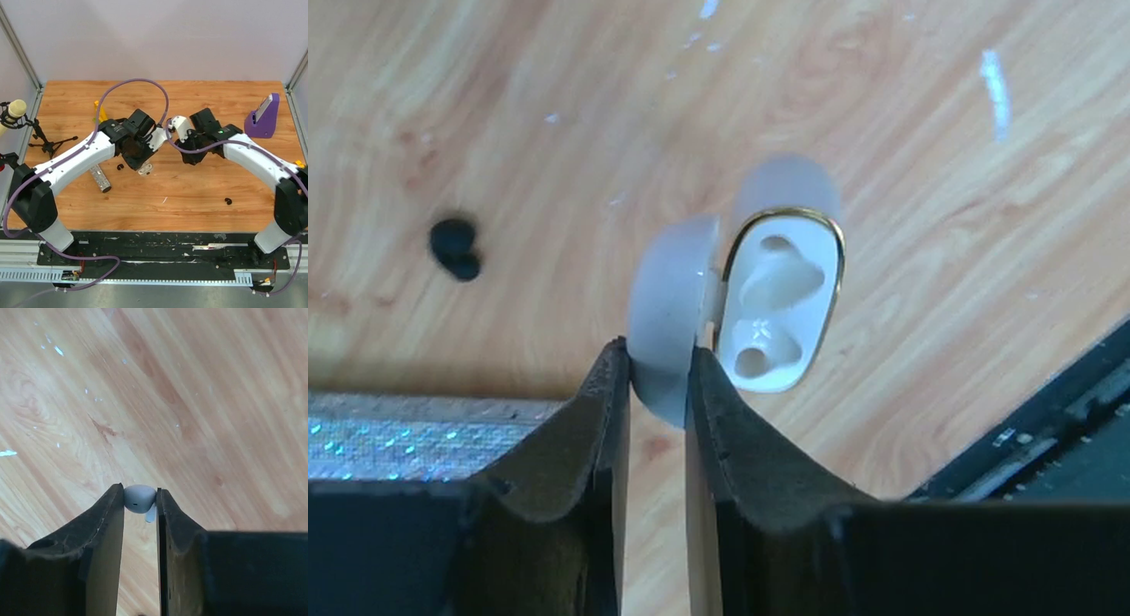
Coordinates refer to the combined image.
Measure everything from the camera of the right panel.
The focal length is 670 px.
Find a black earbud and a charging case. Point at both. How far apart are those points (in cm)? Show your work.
Black earbud: at (455, 248), depth ≈ 27.0 cm
Charging case: at (782, 299), depth ≈ 13.6 cm
Gap in the image plane ≈ 11.0 cm
Depth gap = 27.0 − 13.6 = 13.4 cm
Distance = √(gap in the image plane² + depth gap²) = √(11.0² + 13.4²) = 17.3 cm
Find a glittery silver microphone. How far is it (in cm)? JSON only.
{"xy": [309, 433], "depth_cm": 28.4}
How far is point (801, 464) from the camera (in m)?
0.084
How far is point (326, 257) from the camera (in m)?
0.286
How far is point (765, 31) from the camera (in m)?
0.232
